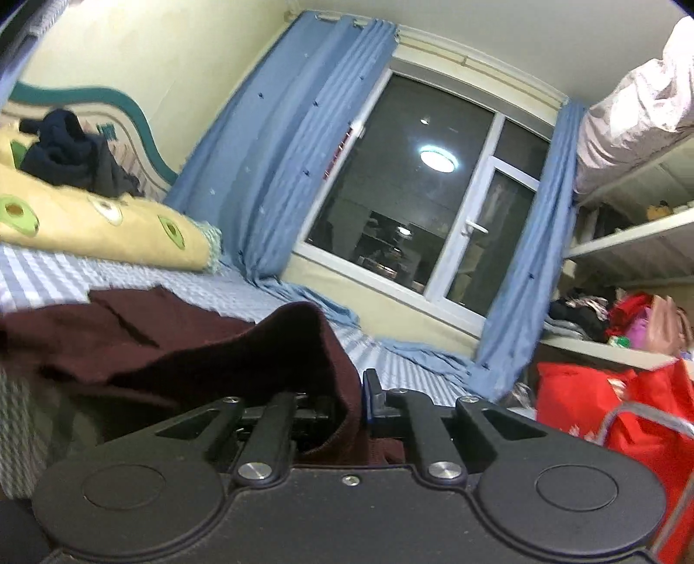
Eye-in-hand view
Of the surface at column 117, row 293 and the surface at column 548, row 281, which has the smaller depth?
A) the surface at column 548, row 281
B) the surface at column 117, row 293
B
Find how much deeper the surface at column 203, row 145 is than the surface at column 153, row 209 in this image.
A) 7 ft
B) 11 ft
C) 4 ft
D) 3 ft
D
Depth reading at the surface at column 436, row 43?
5 ft
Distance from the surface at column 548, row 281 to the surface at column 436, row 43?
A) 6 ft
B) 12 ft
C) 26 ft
A
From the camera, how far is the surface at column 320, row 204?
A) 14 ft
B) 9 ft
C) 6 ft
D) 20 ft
C
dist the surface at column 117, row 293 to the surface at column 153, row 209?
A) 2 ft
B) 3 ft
A
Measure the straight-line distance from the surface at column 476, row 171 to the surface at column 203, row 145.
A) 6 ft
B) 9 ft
A
